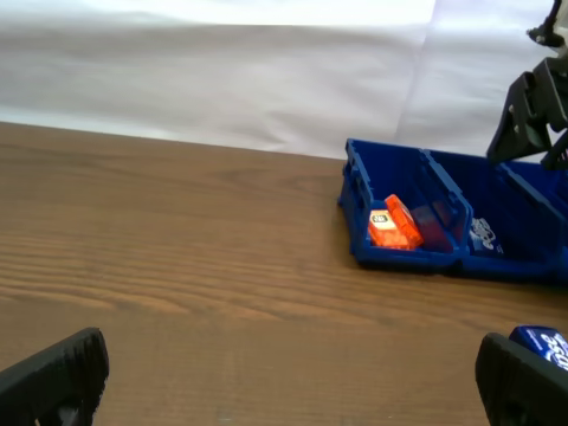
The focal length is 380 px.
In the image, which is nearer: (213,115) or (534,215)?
(534,215)

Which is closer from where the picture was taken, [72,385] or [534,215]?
[72,385]

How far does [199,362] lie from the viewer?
28.1 centimetres

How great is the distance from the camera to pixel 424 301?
0.369m

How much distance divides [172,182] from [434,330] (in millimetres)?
350

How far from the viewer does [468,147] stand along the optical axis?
61.7 centimetres

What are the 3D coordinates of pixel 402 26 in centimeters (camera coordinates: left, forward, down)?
(-16.1, 51.7, -25.2)

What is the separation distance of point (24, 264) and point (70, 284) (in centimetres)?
5.2

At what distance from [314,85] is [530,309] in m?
0.390

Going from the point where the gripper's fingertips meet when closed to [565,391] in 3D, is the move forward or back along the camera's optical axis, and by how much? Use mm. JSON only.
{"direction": "back", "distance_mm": 31}

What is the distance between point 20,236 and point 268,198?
0.270 metres

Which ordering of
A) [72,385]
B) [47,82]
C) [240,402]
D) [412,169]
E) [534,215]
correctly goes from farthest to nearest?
1. [47,82]
2. [412,169]
3. [534,215]
4. [240,402]
5. [72,385]

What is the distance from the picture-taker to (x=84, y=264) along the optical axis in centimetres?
35.0

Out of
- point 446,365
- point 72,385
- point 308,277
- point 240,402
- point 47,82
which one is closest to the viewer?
point 72,385

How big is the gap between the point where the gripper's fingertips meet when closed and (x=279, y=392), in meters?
0.196

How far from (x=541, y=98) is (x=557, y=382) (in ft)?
1.034

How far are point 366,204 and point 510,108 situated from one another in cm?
15.3

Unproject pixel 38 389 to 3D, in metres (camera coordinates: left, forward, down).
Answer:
(0.049, 0.076, 0.035)

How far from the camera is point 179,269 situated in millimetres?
362

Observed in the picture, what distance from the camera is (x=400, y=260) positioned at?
37.6 centimetres

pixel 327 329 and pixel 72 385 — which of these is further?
pixel 327 329

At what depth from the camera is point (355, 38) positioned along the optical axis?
0.525 meters

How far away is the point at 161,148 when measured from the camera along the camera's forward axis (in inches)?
22.74

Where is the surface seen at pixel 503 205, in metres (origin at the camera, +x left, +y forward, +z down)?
(-0.262, 0.456, -0.009)

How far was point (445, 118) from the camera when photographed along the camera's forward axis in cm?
59.1

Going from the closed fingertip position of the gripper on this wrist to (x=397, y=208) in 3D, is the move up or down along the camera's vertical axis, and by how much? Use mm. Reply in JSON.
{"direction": "up", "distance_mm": 41}

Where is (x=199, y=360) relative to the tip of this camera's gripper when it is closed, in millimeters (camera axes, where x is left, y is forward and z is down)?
(63, 186, 73)
